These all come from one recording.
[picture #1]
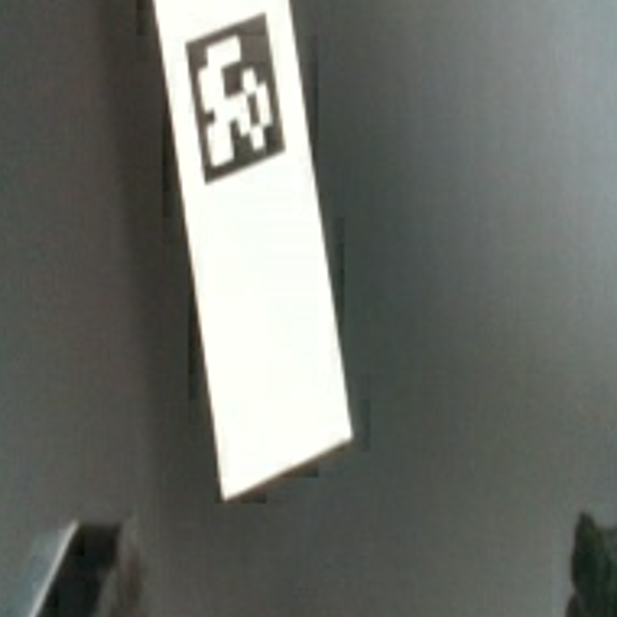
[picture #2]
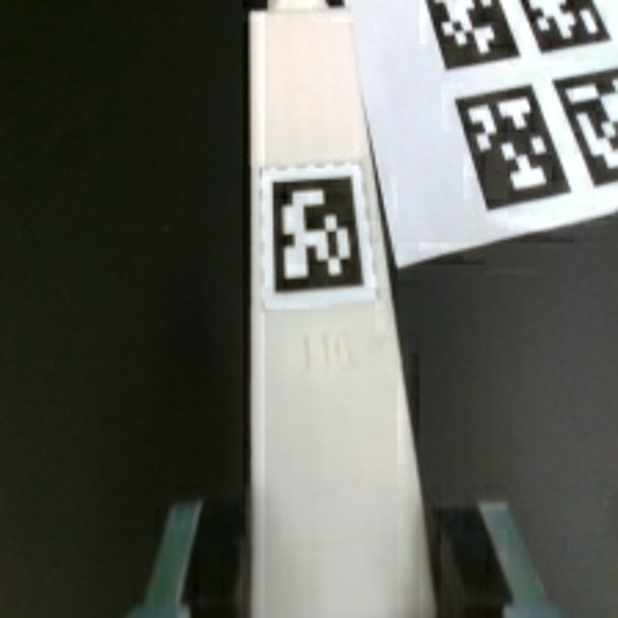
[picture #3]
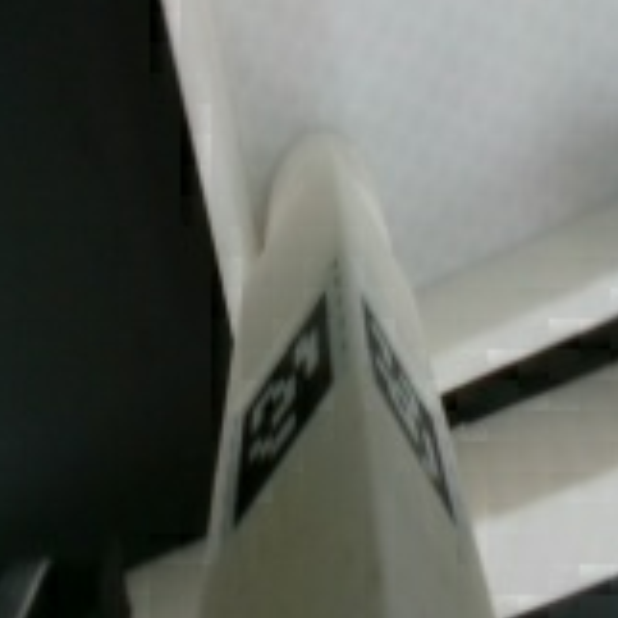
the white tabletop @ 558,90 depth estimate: 170mm.
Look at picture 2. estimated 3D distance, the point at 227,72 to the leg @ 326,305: 186mm.
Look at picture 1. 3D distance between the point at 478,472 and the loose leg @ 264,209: 77mm.
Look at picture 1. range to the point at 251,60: 121mm.
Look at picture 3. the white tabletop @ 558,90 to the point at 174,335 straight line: 120mm.
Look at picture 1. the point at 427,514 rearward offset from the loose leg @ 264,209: 27mm.
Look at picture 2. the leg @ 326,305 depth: 98mm.
